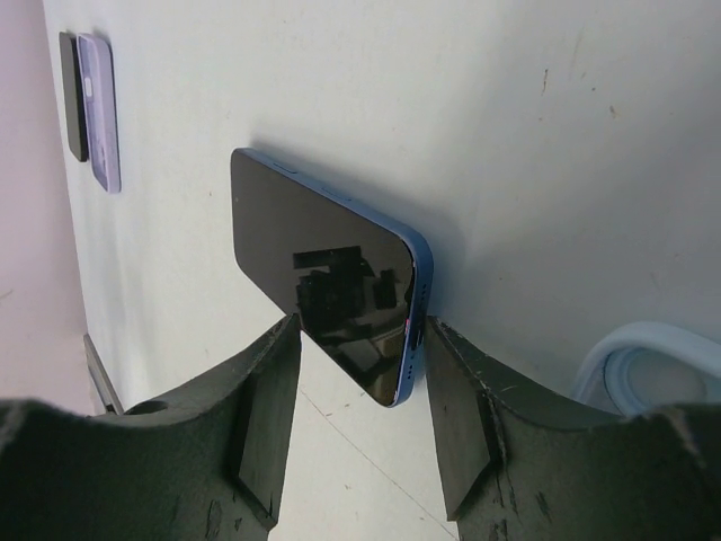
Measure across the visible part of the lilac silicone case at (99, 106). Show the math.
Physical size ≈ 14.8 cm
Edge pixels: (92, 35), (109, 192)
Size in the image = √((109 - 92)² + (192 - 35)²) = 158 px
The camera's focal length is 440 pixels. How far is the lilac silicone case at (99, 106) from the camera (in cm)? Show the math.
Distance = focal length × physical size / size in the image = 440 × 14.8 / 158 = 41.2 cm
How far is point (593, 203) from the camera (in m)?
0.108
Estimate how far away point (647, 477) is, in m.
0.037
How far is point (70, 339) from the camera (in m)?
0.903
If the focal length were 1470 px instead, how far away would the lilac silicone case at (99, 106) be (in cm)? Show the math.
Distance = focal length × physical size / size in the image = 1470 × 14.8 / 158 = 137.7 cm
